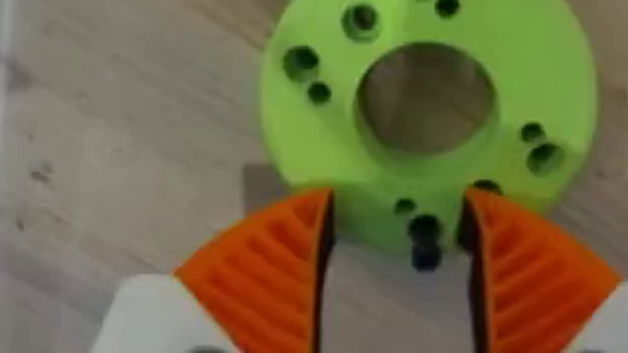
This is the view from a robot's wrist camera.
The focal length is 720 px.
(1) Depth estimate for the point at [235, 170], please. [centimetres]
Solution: 22.6 centimetres
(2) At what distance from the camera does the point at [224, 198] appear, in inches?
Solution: 9.1 inches
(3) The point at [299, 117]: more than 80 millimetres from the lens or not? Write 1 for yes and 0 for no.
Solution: 1
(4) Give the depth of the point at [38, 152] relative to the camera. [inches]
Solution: 9.2 inches
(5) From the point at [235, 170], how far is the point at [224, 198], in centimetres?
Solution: 1.1 centimetres
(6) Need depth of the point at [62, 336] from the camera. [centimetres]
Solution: 26.0 centimetres
